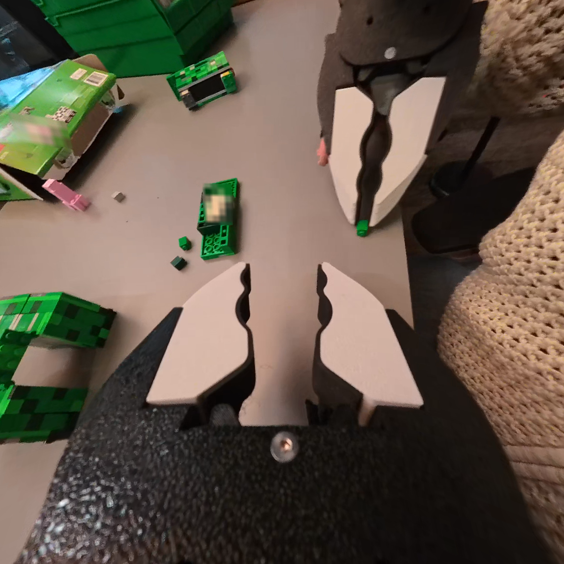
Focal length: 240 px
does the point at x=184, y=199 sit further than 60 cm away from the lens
No
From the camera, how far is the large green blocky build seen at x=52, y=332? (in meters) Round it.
0.17 m
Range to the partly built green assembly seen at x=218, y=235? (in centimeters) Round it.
22 cm
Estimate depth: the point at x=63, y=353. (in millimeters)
212 mm
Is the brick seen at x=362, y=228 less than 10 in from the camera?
Yes
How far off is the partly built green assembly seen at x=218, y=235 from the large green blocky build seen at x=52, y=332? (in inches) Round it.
6 in
